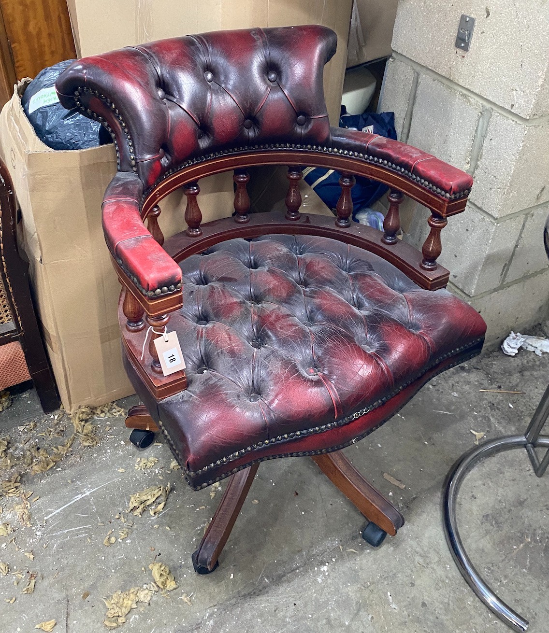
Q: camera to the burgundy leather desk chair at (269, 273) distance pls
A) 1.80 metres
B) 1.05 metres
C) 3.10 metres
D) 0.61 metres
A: A
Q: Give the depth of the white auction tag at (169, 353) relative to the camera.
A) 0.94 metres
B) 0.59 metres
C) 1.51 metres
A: C
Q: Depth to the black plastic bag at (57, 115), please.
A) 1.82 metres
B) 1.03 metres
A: A
